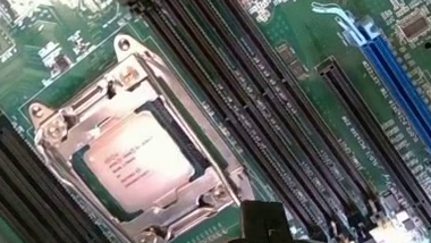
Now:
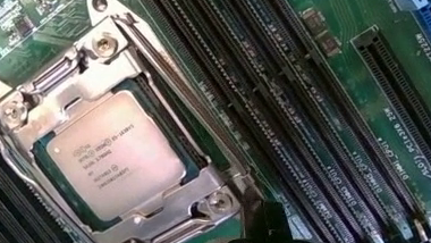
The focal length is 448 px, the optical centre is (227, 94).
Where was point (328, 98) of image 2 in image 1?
[300, 110]
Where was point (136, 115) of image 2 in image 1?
[155, 129]
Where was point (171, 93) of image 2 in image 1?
[182, 111]
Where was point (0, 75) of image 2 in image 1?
[43, 101]
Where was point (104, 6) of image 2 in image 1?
[127, 46]
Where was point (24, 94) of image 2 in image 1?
[64, 116]
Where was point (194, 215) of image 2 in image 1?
[201, 204]
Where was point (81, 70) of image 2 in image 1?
[110, 96]
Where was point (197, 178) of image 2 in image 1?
[203, 176]
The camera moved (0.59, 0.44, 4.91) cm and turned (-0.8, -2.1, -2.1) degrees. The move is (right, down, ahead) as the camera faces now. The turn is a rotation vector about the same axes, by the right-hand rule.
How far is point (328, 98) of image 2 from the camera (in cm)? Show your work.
In image 1: (300, 110)
Lens distortion: small
Corrected for the turn = (300, 110) rotated by (0.8, 2.1, 2.1) degrees = (316, 107)
Shift in x = 316 - 328 = -12 px
Pixels from centre = 316 - 227 = 89 px
Depth = (focal length × move right - pixels from centre × move ahead) / shift = (448 × 0.59 - 89 × 4.91) / (-12) = (264.32 - 436.99) / (-12) = -172.67 / (-12) = 14.4 cm
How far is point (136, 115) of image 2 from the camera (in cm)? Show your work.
In image 1: (155, 129)
Lens distortion: small
Corrected for the turn = (155, 129) rotated by (0.8, 2.1, 2.1) degrees = (171, 120)
Shift in x = 171 - 136 = 35 px
Pixels from centre = 171 - 227 = -56 px
Depth = (focal length × move right - pixels from centre × move ahead) / shift = (448 × 0.59 - (-56) × 4.91) / 35 = (264.32 - (-274.96)) / 35 = 539.28 / 35 = 15.4 cm
